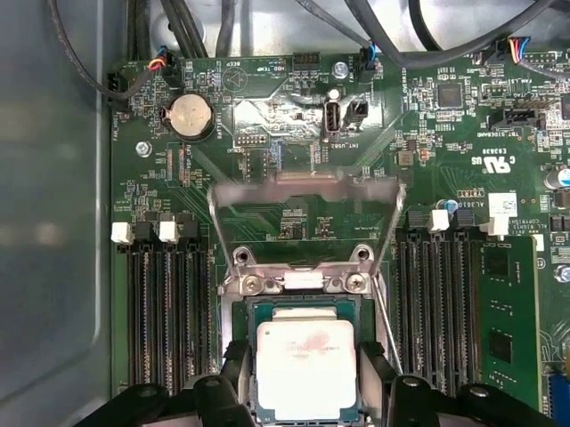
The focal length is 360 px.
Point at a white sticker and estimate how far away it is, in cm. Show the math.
Pixel: (501, 202)
Endpoints: (489, 204), (517, 204)
Apparent size = 517 − 489 = 28 px
Physical size ≈ 1.3 cm
Distance from the camera = focal length × physical size / apparent size = 360 × 1.3 / 28 = 16.7 cm
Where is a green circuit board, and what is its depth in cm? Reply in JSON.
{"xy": [424, 133], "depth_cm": 16.6}
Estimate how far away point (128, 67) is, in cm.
17.0
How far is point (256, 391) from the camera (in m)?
0.155
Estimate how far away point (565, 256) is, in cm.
16.2
